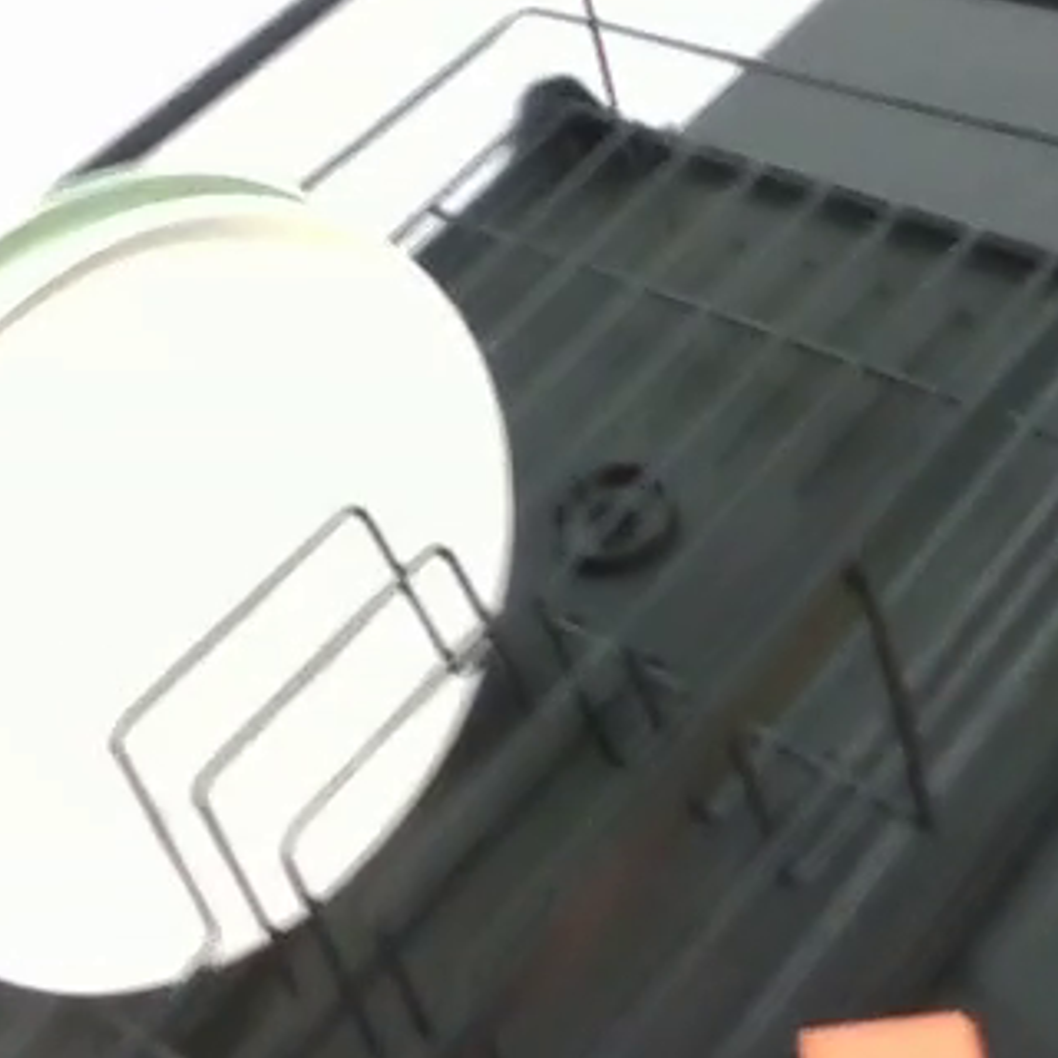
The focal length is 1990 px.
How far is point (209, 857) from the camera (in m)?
0.51
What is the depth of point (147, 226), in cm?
45.7
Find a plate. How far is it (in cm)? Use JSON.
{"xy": [110, 454], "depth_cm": 48.3}
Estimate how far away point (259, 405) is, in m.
0.51
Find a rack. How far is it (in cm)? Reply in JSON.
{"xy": [758, 338], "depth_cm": 67.9}
